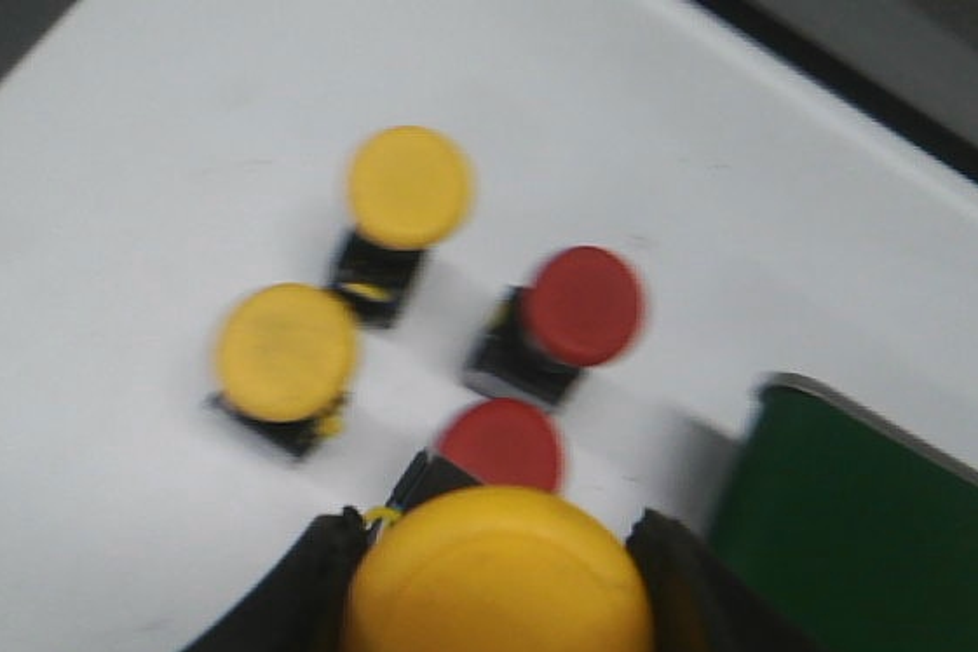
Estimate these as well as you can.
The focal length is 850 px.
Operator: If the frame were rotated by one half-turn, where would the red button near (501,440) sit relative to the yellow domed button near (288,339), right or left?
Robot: Left.
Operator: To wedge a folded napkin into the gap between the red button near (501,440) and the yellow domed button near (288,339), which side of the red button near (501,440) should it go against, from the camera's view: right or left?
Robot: Left.
